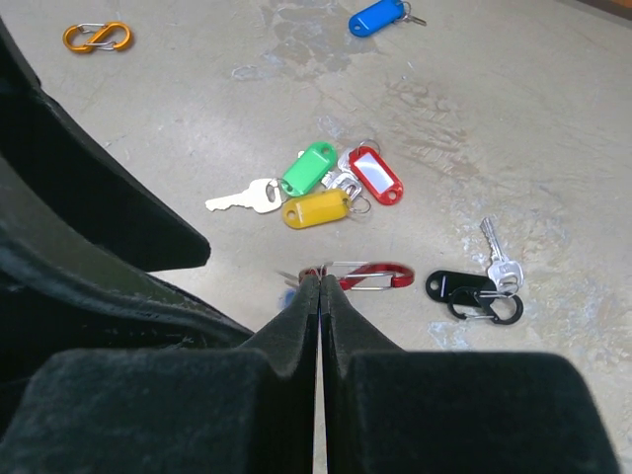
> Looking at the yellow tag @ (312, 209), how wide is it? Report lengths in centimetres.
2.2 cm.
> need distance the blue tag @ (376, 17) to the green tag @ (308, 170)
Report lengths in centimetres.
14.0 cm.
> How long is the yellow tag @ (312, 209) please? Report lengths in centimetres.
4.8 cm.
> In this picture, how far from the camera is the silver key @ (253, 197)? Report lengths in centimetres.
27.8 cm.
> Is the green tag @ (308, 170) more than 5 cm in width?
Nope.
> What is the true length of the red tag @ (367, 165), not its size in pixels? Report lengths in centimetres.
4.8 cm.
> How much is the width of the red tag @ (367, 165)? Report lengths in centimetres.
2.2 cm.
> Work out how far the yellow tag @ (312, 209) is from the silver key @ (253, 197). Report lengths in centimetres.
4.4 cm.
